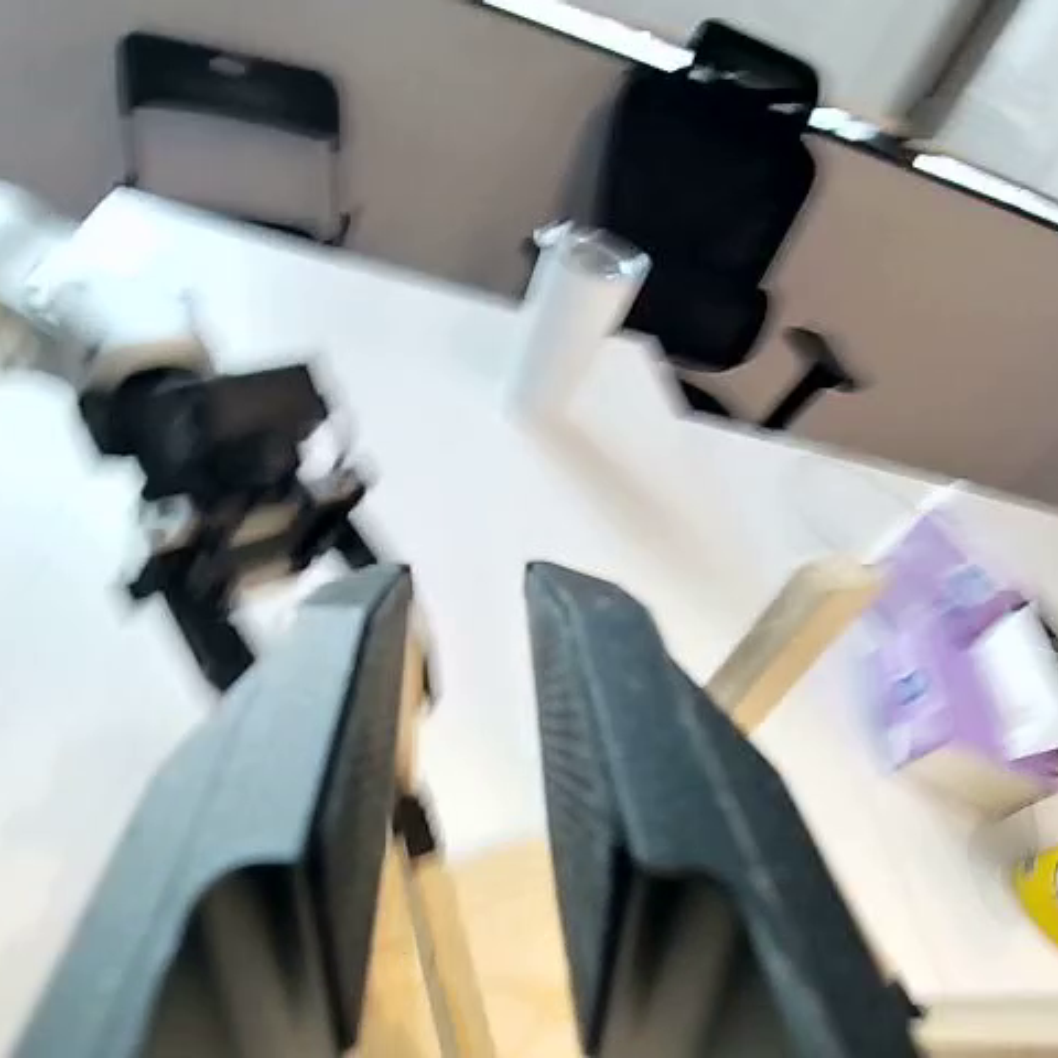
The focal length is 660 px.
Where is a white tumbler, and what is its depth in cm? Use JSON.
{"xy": [587, 274], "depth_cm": 56.9}
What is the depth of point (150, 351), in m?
0.270
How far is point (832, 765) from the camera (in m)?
0.506
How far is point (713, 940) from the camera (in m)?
0.053
